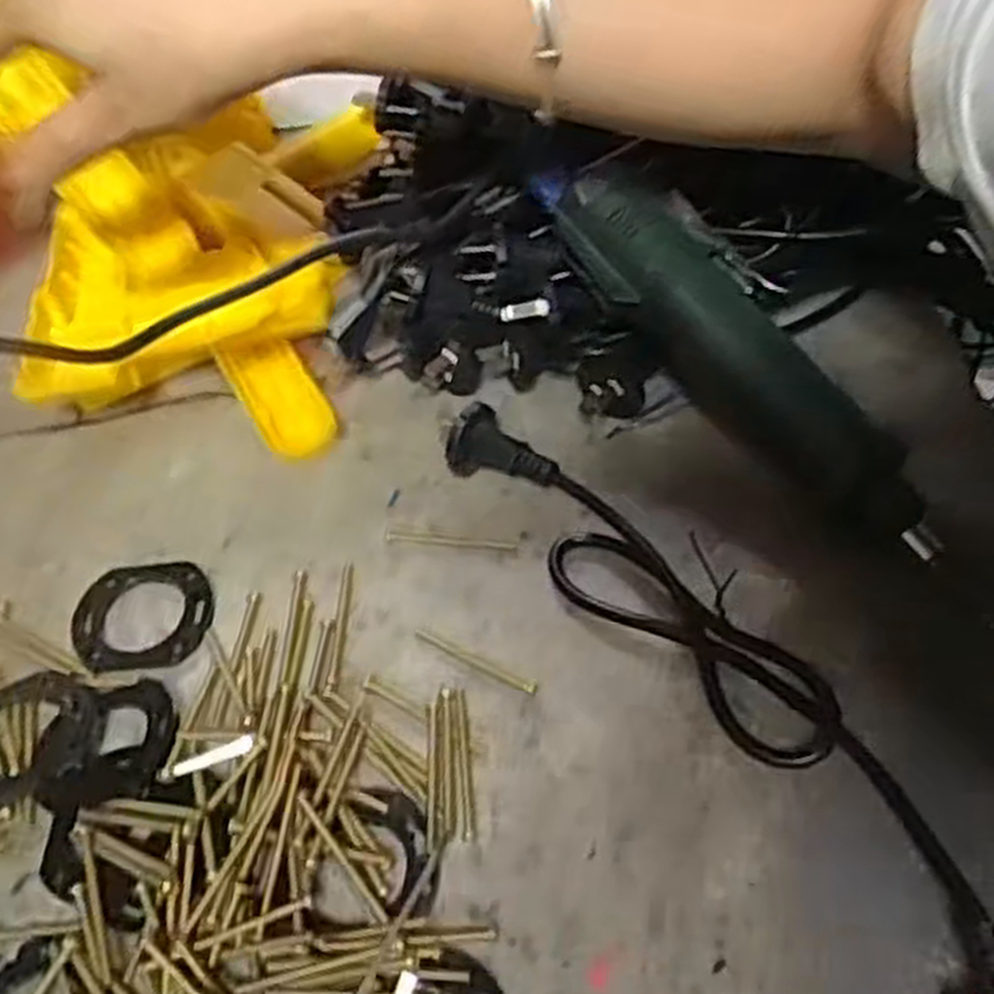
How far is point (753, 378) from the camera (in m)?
0.420
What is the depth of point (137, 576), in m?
0.435
